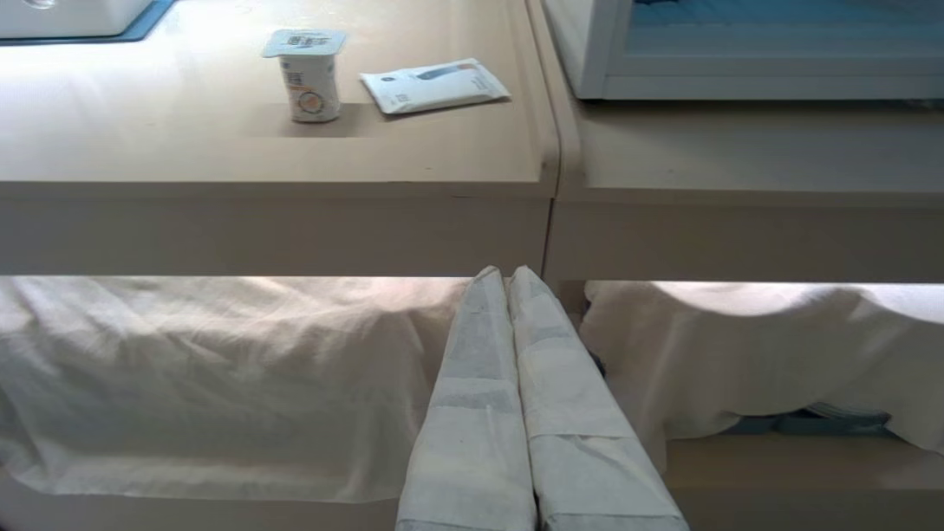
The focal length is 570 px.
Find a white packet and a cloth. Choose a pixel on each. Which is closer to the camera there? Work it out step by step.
White packet: pixel (432, 87), depth ≈ 53.1 cm
Cloth: pixel (231, 388), depth ≈ 77.0 cm
Depths: 53.1 < 77.0
Closer to the camera: white packet
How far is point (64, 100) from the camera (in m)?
0.534
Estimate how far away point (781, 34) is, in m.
0.506
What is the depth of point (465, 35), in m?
0.652
